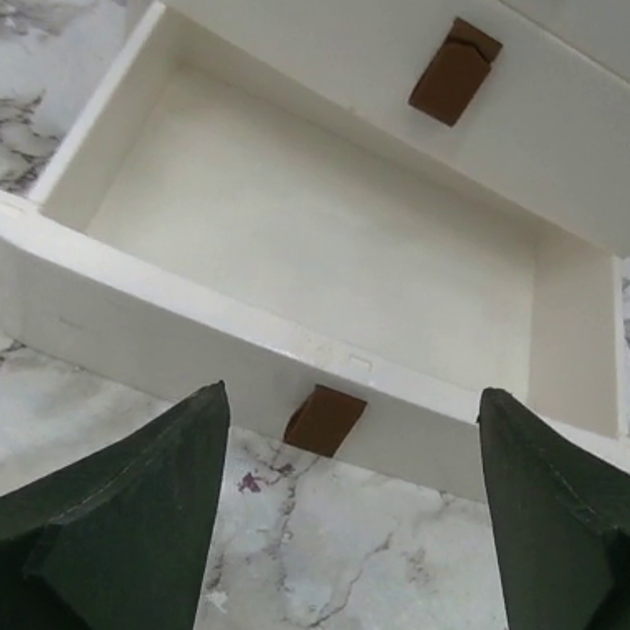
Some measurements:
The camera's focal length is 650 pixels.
Q1. What is the current distance between the fingertips and the marble located at (353, 577)?
A1. about 0.153 m

